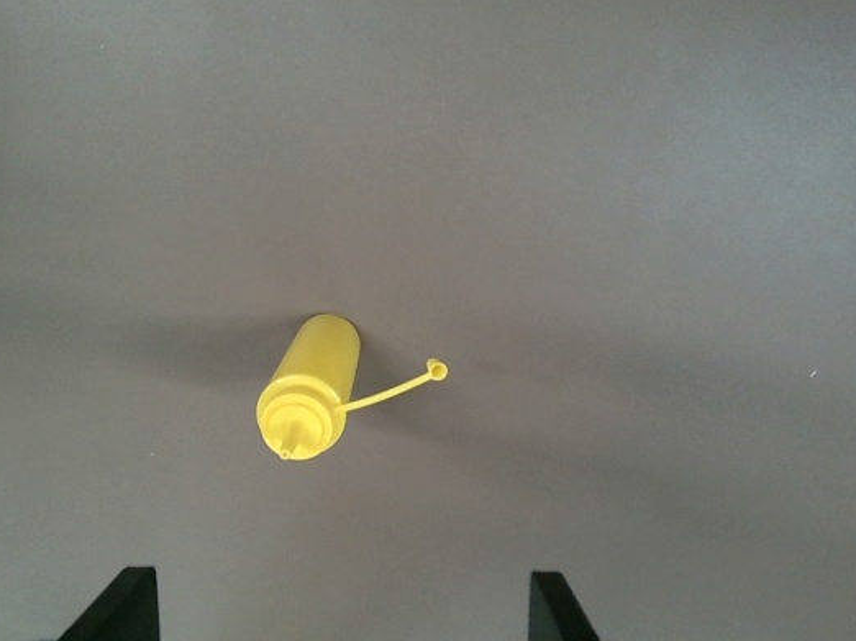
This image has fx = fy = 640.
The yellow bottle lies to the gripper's left.
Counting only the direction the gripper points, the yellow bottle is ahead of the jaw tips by 16.4 cm.
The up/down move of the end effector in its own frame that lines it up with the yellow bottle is 1.3 cm up.
